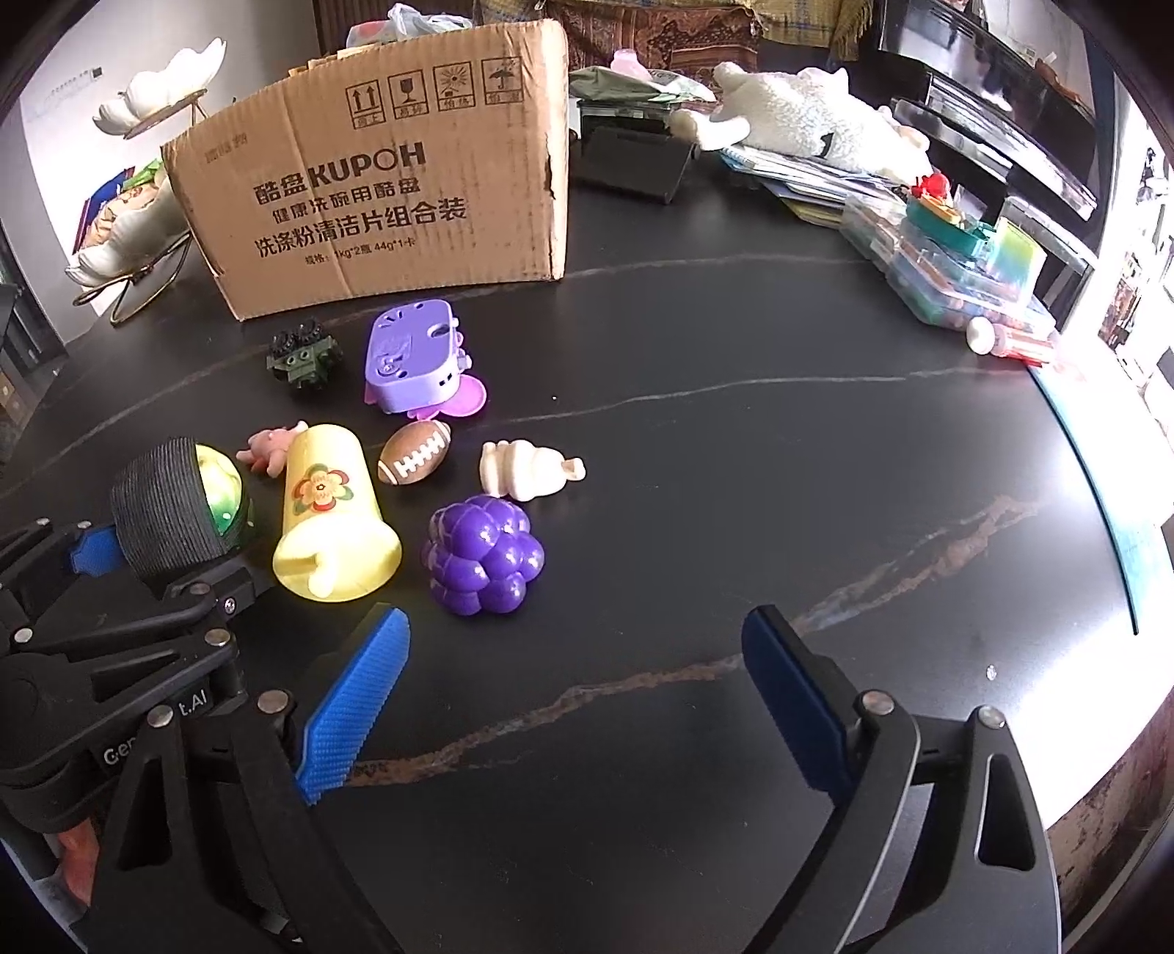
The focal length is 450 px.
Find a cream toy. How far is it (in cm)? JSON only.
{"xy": [523, 472], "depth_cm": 15.1}
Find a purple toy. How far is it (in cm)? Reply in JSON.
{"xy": [483, 555], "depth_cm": 12.7}
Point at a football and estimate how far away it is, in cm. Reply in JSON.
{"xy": [413, 452], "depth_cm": 15.7}
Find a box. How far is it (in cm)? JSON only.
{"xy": [413, 164], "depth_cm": 17.1}
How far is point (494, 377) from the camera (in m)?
0.201
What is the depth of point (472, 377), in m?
0.188
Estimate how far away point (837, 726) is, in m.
0.062
